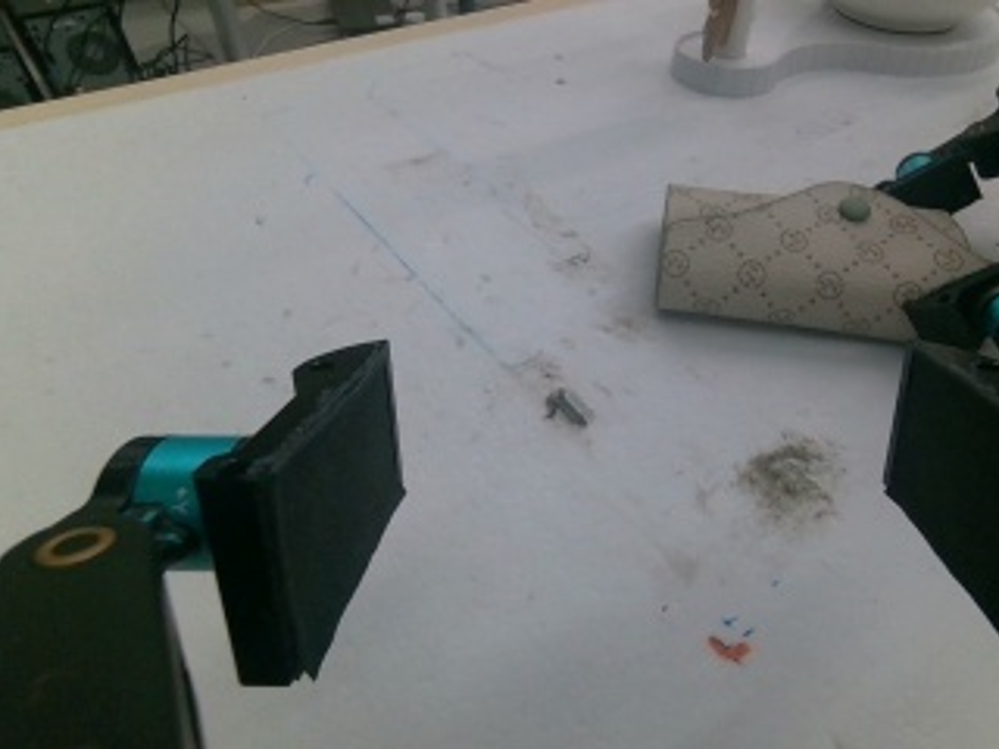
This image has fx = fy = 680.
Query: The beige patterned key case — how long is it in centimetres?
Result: 9.6cm.
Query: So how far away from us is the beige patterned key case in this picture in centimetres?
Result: 22.2cm.
